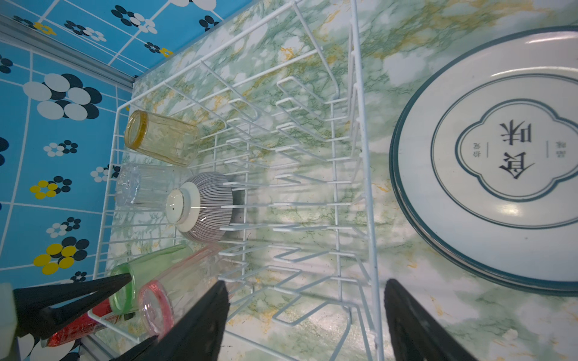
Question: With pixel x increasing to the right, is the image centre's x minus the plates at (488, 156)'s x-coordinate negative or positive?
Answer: negative

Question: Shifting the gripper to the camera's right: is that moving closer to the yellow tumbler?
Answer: no

